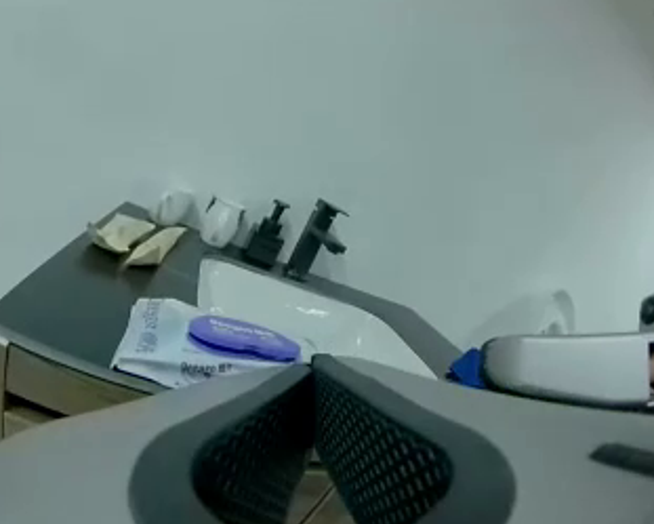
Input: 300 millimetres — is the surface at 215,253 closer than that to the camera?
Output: No
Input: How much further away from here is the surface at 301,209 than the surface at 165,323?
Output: About 439 millimetres
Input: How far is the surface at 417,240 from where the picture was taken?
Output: About 854 millimetres
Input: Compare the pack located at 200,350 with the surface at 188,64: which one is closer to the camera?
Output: The pack located at 200,350
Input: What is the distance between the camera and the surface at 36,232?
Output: About 537 millimetres
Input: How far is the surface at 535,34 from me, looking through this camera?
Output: About 732 millimetres
